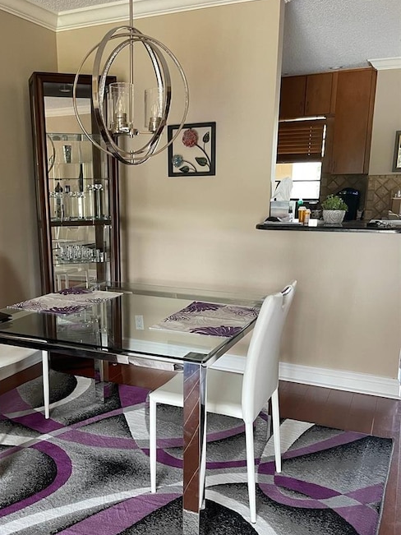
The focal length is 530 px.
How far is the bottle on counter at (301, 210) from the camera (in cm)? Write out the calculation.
Edge pixels: (301, 199), (301, 224)
Actual size ≈ 17.9 cm
Size in the image = 224 - 199 = 25 px
Depth = focal length × actual size / size in the image = 530 × 17.9 / 25 = 379.5 cm
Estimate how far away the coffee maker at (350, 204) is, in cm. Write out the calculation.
Edge pixels: (348, 187), (348, 221)
Actual size ≈ 37.2 cm
Size in the image = 221 - 187 = 34 px
Depth = focal length × actual size / size in the image = 530 × 37.2 / 34 = 579.9 cm
